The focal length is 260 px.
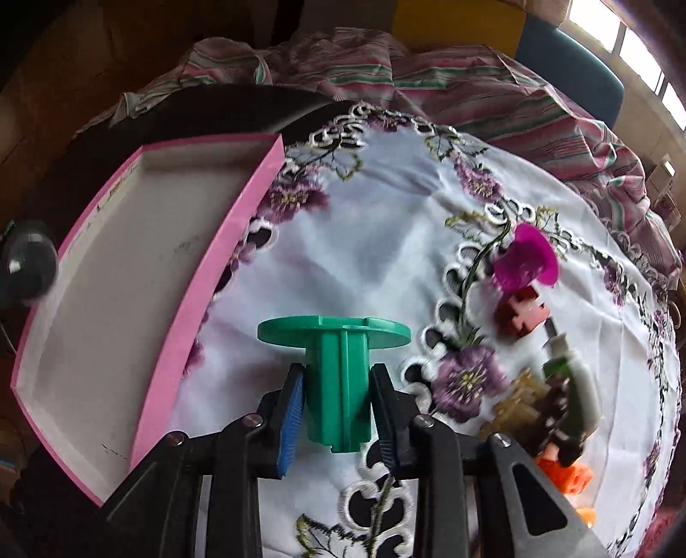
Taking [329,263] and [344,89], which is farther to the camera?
[344,89]

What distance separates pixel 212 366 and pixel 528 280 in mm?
224

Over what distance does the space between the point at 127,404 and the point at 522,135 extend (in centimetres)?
60.8

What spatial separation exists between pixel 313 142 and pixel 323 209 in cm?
10.1

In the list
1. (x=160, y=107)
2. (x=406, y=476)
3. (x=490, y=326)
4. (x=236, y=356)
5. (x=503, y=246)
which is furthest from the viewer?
(x=160, y=107)

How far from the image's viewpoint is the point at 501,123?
0.329 m

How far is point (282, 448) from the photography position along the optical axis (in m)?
0.069

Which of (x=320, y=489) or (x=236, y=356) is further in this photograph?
(x=236, y=356)

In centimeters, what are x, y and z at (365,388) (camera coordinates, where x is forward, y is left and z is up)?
(10.3, -1.2, -3.6)

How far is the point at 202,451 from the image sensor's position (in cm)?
6.5

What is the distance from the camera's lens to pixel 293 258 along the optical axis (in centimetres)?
17.4

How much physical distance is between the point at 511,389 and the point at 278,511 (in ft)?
0.541

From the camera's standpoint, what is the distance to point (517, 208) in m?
0.222

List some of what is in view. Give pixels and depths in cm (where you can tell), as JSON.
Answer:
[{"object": "orange block", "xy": [566, 477]}, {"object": "magenta spool", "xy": [525, 262], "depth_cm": 15.9}, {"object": "embroidered white cloth", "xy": [386, 215], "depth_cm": 19.9}, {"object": "green spool", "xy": [337, 365], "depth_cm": 10.3}, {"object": "pink box", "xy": [215, 250], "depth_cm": 14.0}, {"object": "dark red puzzle block", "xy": [521, 316], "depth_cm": 15.6}]

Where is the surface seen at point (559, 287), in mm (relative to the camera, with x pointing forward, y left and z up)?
(184, -211, 12)

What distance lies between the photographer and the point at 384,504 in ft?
0.365

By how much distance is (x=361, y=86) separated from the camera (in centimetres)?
39.0

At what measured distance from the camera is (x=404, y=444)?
70 mm
